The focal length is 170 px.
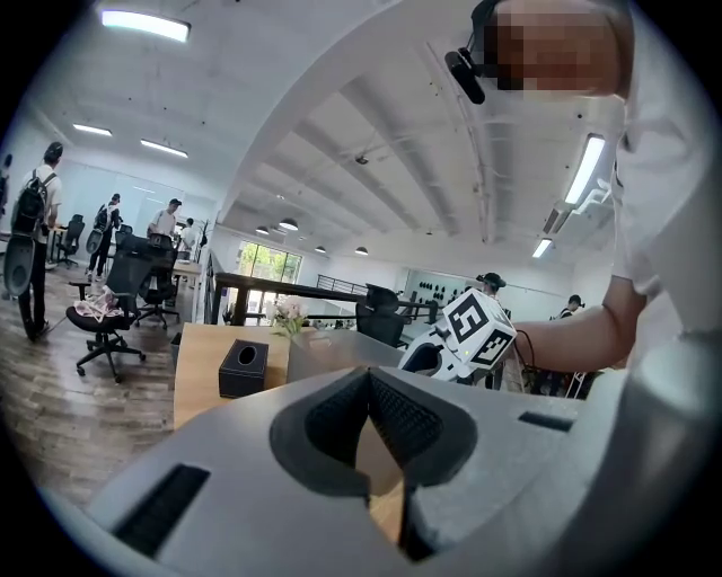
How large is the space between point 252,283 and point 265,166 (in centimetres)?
438.0

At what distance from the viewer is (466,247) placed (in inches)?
196.19

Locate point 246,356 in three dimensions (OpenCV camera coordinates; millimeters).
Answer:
(-371, 225, 462)

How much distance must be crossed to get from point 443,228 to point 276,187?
535.7 cm

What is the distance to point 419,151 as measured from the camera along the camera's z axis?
2.493 m

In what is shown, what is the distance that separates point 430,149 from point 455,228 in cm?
335.5

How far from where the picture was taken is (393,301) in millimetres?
1143

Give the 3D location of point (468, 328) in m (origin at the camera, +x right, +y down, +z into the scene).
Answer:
(0.141, 0.056, 0.201)

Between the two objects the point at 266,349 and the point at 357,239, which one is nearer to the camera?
the point at 266,349

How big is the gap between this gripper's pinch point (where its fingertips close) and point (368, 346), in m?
0.439

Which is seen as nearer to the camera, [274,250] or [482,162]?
[482,162]

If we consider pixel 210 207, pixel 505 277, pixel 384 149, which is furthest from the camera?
pixel 505 277

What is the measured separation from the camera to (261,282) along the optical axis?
1.034 metres

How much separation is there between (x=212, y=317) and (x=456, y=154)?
3.768m

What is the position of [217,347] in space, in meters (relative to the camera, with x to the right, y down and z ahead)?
(-0.601, 0.254, 0.557)

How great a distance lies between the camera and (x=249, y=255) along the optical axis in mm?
5605

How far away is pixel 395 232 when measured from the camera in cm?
615.1

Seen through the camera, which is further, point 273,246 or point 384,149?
point 273,246

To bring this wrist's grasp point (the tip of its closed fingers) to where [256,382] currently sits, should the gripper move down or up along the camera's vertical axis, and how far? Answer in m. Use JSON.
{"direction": "down", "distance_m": 0.211}

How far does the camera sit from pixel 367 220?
229.32 inches

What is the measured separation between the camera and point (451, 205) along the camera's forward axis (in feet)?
12.833

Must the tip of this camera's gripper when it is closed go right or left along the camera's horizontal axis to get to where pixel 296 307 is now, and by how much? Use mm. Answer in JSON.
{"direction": "left", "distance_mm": 233}

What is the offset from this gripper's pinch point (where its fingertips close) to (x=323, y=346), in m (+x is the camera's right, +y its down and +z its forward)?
(-0.123, 0.123, 0.369)

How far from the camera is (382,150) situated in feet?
8.809

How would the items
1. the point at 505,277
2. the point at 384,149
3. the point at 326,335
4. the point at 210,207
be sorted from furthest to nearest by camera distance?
the point at 505,277, the point at 210,207, the point at 384,149, the point at 326,335

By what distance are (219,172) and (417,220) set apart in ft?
20.013

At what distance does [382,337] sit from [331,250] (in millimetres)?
6318
